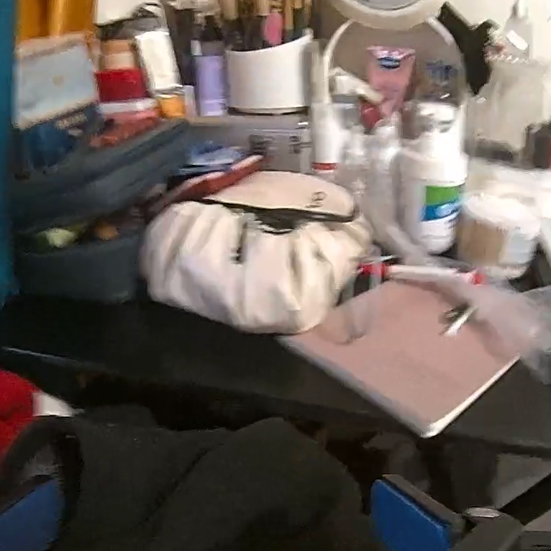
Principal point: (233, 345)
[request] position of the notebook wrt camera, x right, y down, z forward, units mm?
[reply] (187, 3, 477)
